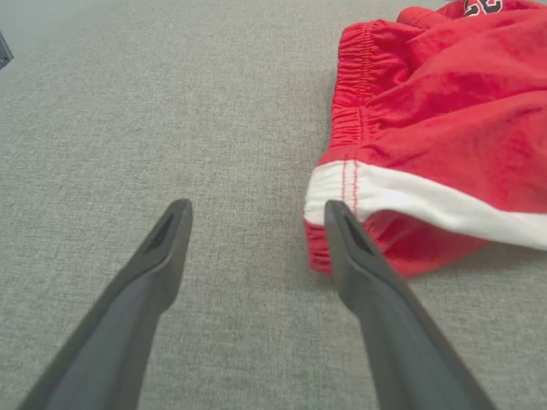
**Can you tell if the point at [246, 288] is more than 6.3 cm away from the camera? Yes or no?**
Yes.

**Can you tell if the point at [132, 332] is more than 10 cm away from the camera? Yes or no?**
No.

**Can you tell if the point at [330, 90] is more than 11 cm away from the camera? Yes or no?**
Yes.

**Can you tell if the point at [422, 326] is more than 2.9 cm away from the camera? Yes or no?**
Yes.

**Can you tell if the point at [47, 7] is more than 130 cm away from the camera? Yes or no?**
No.

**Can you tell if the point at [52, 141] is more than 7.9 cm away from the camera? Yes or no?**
Yes.

